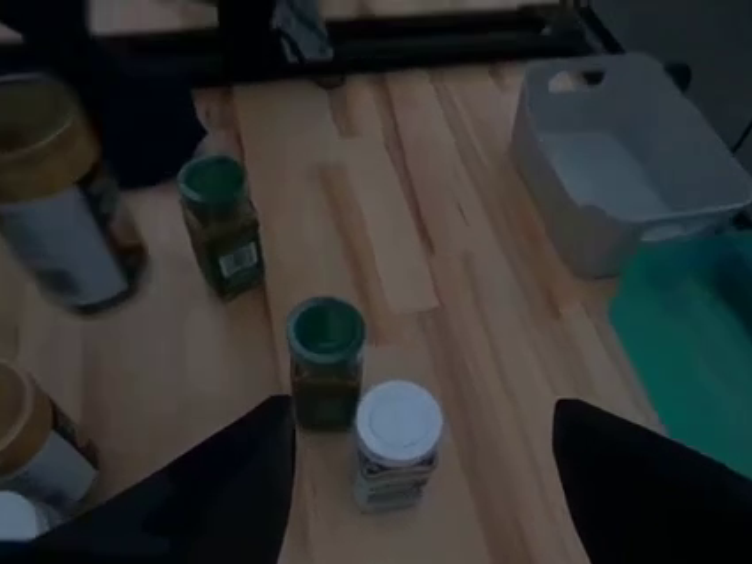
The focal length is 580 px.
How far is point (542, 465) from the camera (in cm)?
40.4
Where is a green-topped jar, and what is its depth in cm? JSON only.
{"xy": [326, 329], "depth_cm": 32.8}
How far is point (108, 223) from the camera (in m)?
0.28
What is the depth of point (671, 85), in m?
0.52
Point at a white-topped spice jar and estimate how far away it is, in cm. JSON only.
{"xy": [400, 412], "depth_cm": 30.1}
